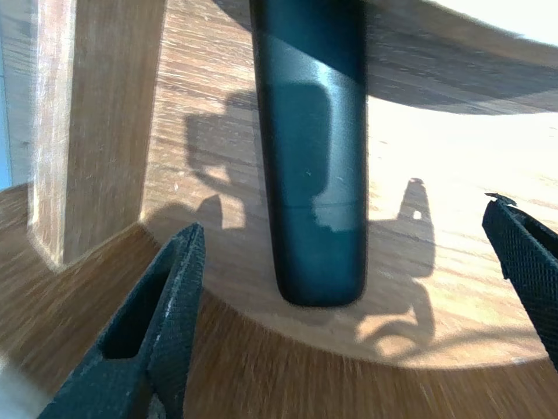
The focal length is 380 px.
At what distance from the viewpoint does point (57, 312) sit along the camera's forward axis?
0.455ft

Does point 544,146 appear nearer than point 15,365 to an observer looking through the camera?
No

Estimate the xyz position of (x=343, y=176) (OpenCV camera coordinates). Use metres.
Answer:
(0.029, -0.015, 0.167)

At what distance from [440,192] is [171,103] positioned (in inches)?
5.41

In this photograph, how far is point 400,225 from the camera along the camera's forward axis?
187 mm

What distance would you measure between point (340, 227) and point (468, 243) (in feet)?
0.220

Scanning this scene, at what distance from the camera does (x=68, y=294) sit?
0.147m

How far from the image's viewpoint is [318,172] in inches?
6.51

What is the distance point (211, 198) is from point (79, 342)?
8.8cm

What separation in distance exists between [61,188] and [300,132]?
9.5cm

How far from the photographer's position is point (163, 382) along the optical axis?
0.224ft

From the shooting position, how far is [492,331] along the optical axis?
0.197m

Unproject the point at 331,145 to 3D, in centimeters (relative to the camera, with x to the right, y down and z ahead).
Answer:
(2.3, -2.8, 16.2)

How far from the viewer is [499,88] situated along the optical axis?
161mm

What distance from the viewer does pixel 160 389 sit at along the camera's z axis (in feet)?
0.220

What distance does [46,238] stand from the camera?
0.144m

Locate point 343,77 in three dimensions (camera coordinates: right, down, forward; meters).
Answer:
(0.027, -0.054, 0.155)

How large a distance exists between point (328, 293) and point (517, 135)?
0.113m

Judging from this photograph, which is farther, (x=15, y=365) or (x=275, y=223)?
(x=275, y=223)

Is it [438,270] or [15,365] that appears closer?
[15,365]

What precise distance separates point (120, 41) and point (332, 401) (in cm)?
18.9
